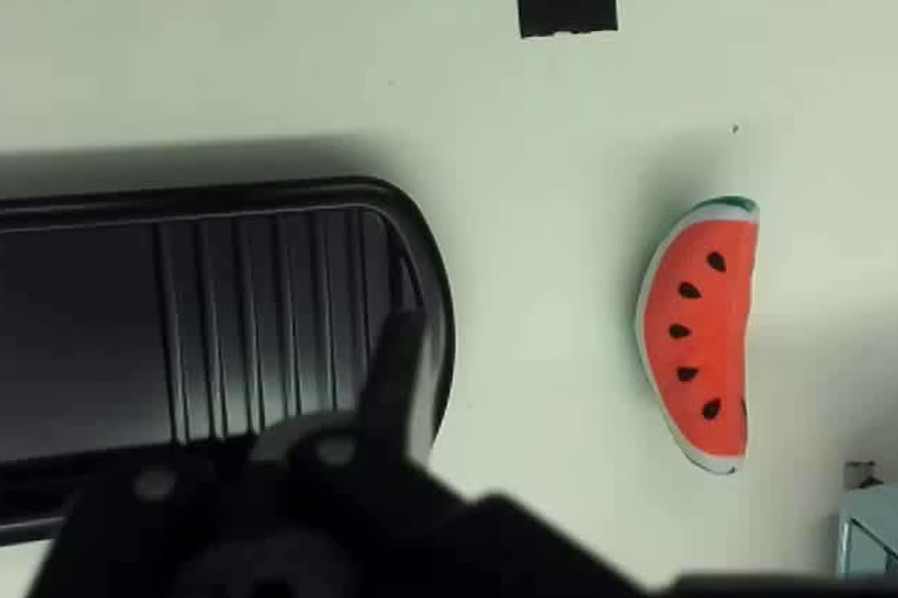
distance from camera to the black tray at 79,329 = 46.9 cm.
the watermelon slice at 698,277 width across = 5.2 cm.
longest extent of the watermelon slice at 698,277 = 12.3 cm.
